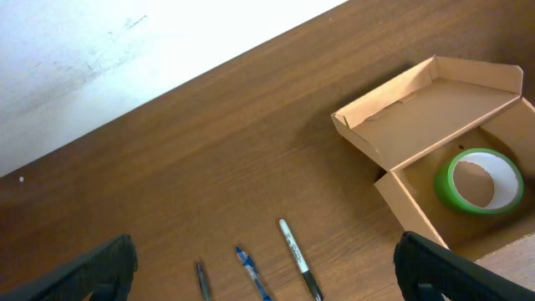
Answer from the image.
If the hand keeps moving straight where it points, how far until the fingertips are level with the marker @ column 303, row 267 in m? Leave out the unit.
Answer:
0.225
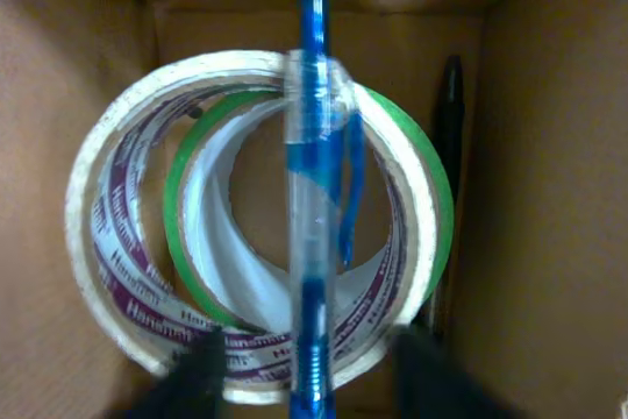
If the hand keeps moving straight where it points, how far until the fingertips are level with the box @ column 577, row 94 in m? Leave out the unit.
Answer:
0.019
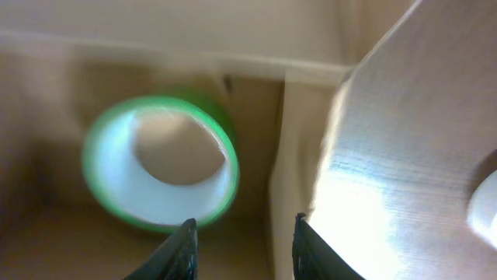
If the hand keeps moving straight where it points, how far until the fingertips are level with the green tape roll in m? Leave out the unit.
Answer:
0.075
